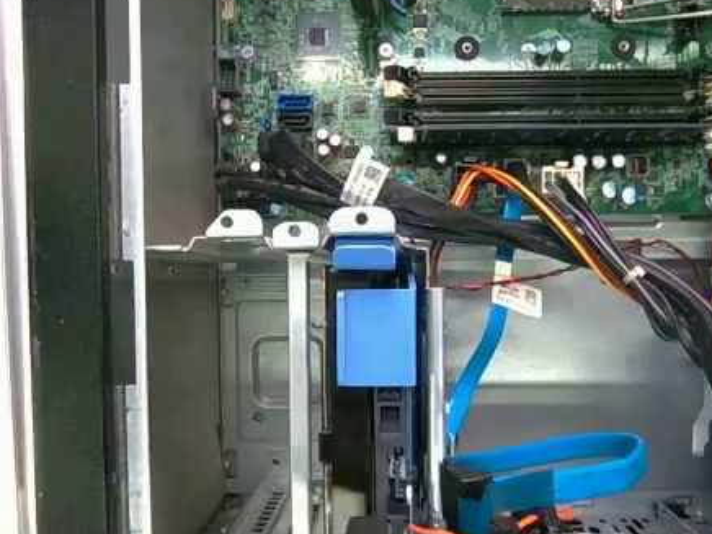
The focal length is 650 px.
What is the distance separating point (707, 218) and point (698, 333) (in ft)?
0.335

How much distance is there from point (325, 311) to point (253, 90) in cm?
17.6

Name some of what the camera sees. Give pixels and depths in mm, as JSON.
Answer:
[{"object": "blue-framed disk", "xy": [376, 329], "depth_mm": 174}, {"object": "drive cage", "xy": [252, 389], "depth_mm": 331}]

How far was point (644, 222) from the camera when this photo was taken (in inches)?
12.28

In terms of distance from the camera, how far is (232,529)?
0.263m

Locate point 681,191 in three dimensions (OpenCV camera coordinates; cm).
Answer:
(15.8, -3.7, 30.7)

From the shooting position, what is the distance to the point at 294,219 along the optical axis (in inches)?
12.74

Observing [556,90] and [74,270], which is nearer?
[74,270]

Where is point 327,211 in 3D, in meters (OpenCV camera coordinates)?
(-0.011, -0.022, 0.260)

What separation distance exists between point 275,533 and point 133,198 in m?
0.156

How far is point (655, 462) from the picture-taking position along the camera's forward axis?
1.057 ft

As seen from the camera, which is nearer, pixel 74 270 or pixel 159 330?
pixel 74 270

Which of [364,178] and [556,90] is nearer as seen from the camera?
[364,178]

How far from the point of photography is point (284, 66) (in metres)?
0.320

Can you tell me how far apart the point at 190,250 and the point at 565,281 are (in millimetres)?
211

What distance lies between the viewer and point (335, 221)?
0.572 ft

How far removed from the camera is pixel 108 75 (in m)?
0.168

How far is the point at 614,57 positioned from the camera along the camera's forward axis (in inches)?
12.20
